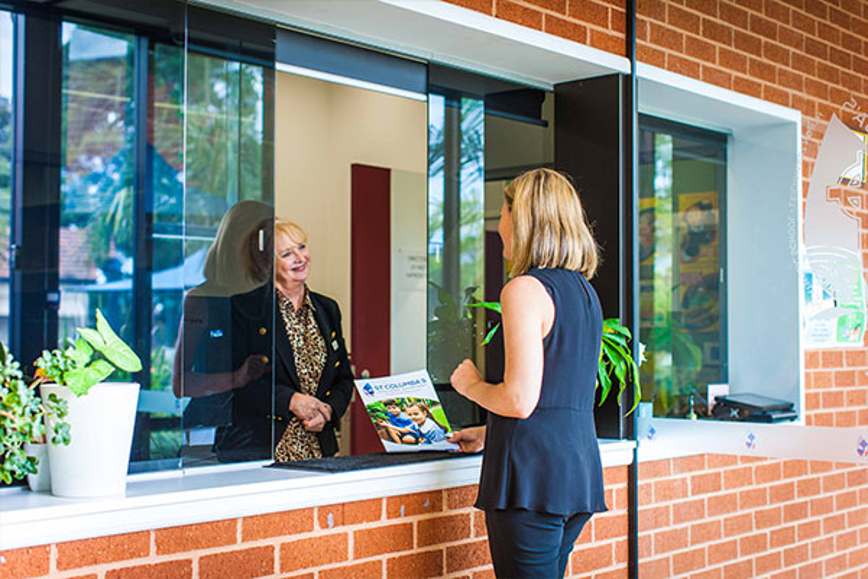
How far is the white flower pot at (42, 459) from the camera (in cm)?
227.0
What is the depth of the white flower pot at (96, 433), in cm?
216.2
